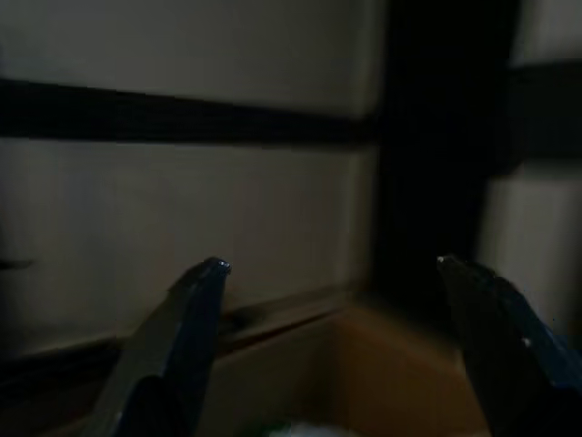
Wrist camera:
From this vantage point, how far off is point x=499, y=414 (millimeters)?
=> 76
100 millimetres: is point x=487, y=350 farther than that from the camera? Reply YES or NO.
=> NO
Can you tell how far point x=167, y=305 is from the camera (millimeters)?
=> 80
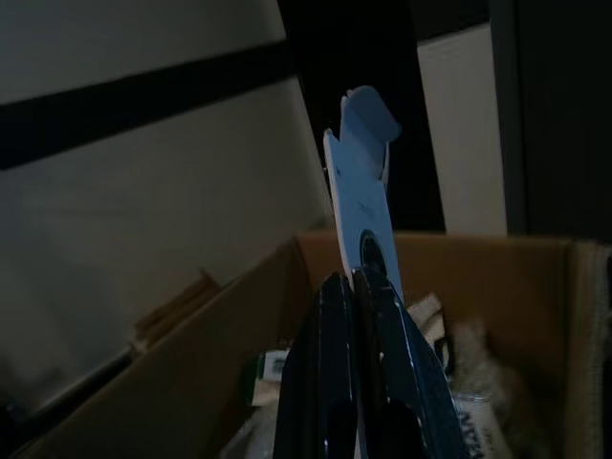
From this vantage point, how far off is point x=289, y=413 (millimeters)?
=> 67
400 millimetres: is point x=366, y=98 farther than that from the camera? Reply YES or NO.
=> NO
Can you tell how far point x=119, y=387 is from the camera (millimeters)?
=> 296
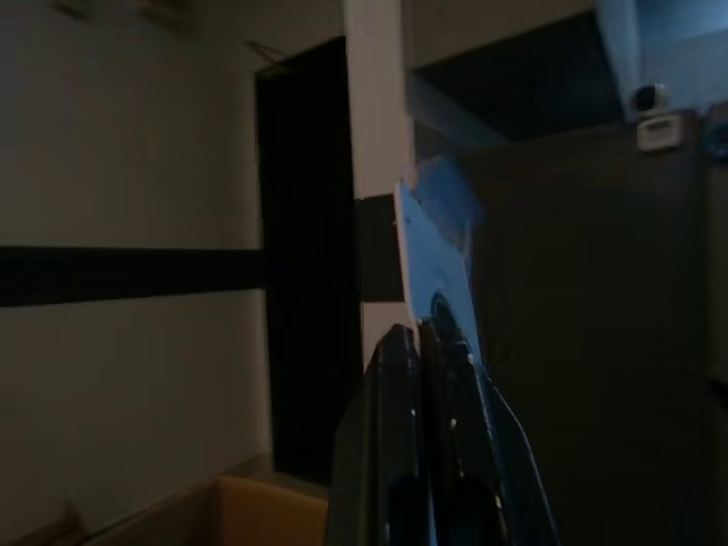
From this vantage point, how far off is point x=606, y=96 (millimeters)?
=> 915
2200 millimetres: is point x=416, y=93 farther than that from the camera? Reply YES or NO.
=> NO
Can you tell how far point x=663, y=127 is from the camera (millimeters)?
=> 790
